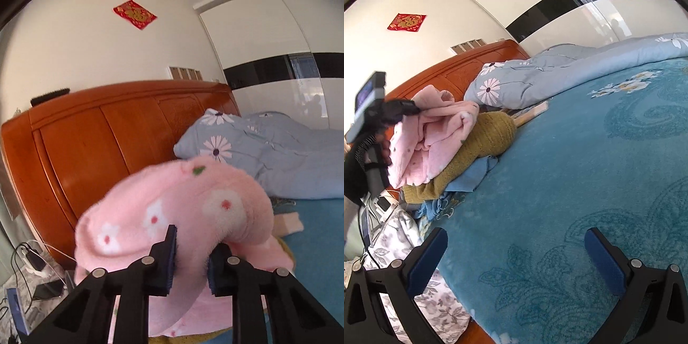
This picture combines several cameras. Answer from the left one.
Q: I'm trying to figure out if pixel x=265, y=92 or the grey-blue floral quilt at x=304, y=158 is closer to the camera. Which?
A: the grey-blue floral quilt at x=304, y=158
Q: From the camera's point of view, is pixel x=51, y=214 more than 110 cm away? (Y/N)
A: N
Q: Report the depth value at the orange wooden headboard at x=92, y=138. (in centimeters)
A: approx. 58.9 cm
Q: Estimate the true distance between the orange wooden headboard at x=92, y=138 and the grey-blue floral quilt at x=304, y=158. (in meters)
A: approx. 0.924 m
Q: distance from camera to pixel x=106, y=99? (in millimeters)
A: approx. 640 mm
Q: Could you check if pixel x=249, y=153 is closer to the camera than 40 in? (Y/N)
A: Y
